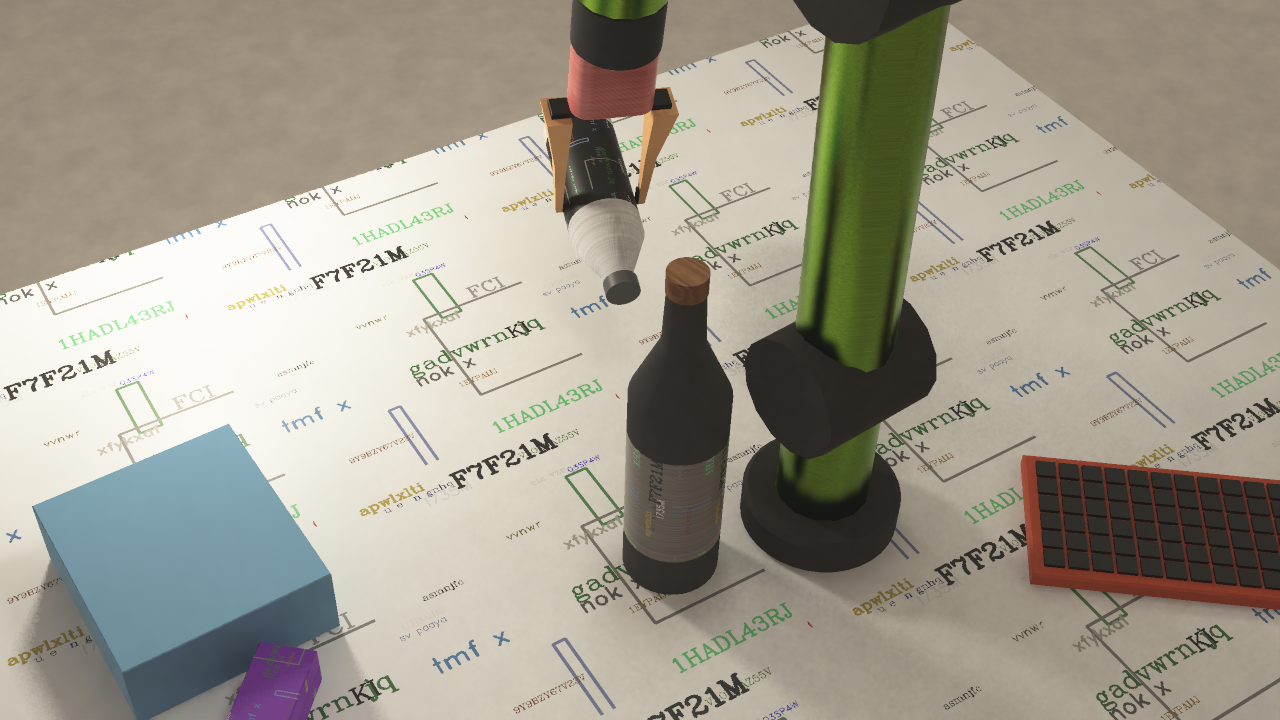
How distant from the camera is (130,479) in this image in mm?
1258

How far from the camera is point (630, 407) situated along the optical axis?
116.3 cm

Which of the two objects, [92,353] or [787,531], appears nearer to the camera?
[787,531]

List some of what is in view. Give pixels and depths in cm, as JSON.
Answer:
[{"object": "box", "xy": [186, 569], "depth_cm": 119.8}]

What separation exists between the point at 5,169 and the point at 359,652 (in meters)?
1.851

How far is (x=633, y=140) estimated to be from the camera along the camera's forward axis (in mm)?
1694

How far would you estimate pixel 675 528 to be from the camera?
1.217 metres

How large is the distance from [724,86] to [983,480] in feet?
1.961

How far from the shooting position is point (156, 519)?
1231mm

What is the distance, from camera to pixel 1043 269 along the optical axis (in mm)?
1564

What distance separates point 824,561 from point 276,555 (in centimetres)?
42.0

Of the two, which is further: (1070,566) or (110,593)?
(1070,566)

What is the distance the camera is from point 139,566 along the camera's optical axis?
1198 mm

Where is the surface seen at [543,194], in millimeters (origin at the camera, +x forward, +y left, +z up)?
(1626, 96, 165)

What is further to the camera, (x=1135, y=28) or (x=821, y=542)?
(x=1135, y=28)

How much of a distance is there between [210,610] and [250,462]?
143mm

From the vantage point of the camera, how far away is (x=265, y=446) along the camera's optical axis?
1.373 m

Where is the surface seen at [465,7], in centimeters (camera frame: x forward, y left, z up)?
(316.9, 33.9, 68.5)
